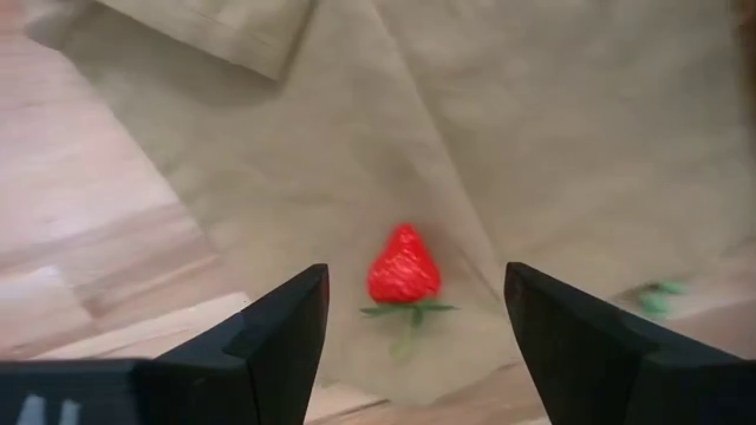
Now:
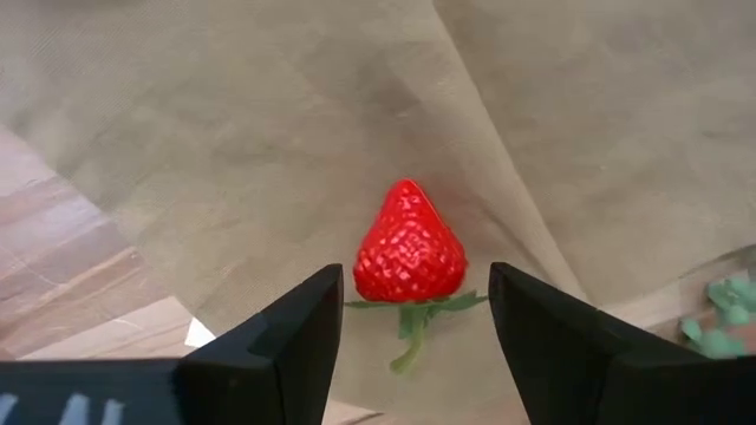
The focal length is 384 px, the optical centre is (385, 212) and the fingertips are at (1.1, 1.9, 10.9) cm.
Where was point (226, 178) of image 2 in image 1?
[288, 213]
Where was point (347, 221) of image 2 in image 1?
[365, 247]
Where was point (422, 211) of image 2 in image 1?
[414, 245]
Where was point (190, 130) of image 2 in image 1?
[267, 181]
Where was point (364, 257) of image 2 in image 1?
[373, 272]
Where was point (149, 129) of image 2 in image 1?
[242, 178]
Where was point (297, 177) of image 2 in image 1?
[336, 215]
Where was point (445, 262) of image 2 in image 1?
[428, 276]
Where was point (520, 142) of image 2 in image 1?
[481, 205]
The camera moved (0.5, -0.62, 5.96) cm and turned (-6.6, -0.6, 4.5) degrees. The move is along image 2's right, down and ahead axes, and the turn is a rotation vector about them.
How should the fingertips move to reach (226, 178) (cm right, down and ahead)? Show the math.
Match in image 1: (288, 213)
Lens distortion: small
With the camera's turn undone = (288, 213) rotated by (6.6, 0.6, -4.5) degrees = (290, 176)
Disparity in x = 290 - 226 = 64 px
Pixels from centre = 290 - 385 = -95 px
Depth = (focal length * move right - pixels from centre * move ahead) / disparity = (384 * 0.5 - (-95) * 5.96) / 64 = (192 - (-566.2)) / 64 = 758.2 / 64 = 11.8 cm
Right of the camera = (x - centre x) * depth / focal length = (226 - 385) * 11.8 / 384 = -4.9 cm
Down from the camera = (y - centre y) * depth / focal length = (178 - 212) * 11.8 / 384 = -1.0 cm
Offset = (right, down, depth) - fingertips = (-4.9, -1.0, 11.8) - (1.1, 1.9, 10.9) = (-6.0, -2.9, 0.9) cm
Is that point where the fingertips would close? no
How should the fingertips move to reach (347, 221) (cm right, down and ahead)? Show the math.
Match in image 1: (365, 247)
Lens distortion: small
With the camera's turn undone = (365, 247) rotated by (6.6, 0.6, -4.5) degrees = (370, 204)
Disparity in x = 370 - 347 = 23 px
Pixels from centre = 370 - 385 = -15 px
Depth = (focal length * move right - pixels from centre * move ahead) / disparity = (384 * 0.5 - (-15) * 5.96) / 23 = (192 - (-89.4)) / 23 = 281.4 / 23 = 12.2 cm
Right of the camera = (x - centre x) * depth / focal length = (347 - 385) * 12.2 / 384 = -1.2 cm
Down from the camera = (y - centre y) * depth / focal length = (221 - 212) * 12.2 / 384 = 0.3 cm
Offset = (right, down, depth) - fingertips = (-1.2, 0.3, 12.2) - (1.1, 1.9, 10.9) = (-2.3, -1.6, 1.3) cm
Is that point where the fingertips would close? no
